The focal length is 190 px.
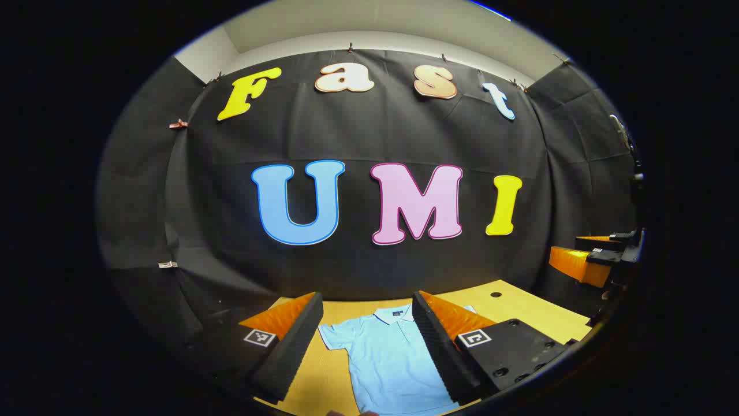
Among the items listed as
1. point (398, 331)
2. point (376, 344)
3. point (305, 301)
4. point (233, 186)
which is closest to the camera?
point (305, 301)

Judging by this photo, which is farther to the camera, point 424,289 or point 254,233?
point 424,289

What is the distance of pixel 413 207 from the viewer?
626 millimetres

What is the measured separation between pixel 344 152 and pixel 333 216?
24.6cm

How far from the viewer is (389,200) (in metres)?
0.616

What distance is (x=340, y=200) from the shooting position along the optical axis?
602mm

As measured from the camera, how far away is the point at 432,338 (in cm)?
8.2

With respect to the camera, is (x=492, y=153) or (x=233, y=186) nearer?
(x=233, y=186)

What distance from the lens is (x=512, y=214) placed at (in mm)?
672

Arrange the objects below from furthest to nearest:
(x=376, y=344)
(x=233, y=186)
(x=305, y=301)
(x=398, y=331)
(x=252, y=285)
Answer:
(x=252, y=285) > (x=233, y=186) > (x=398, y=331) > (x=376, y=344) > (x=305, y=301)

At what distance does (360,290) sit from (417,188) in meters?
0.497

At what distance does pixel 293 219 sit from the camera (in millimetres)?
589

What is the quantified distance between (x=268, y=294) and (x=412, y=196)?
758 millimetres

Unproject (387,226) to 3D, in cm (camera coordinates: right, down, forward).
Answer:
(4.9, 5.4, 62.4)

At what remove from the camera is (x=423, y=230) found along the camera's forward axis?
25.22 inches

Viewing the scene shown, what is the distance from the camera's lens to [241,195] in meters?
0.562

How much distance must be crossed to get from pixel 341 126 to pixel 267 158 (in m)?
0.293

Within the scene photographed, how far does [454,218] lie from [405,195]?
216mm

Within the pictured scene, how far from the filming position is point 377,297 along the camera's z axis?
0.708 metres

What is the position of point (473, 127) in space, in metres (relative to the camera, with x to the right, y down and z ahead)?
(0.422, -0.403, 0.625)

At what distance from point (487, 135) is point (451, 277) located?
2.343ft

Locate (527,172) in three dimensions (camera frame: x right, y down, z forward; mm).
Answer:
(751, -222, 652)

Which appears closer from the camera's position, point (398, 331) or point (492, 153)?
point (398, 331)
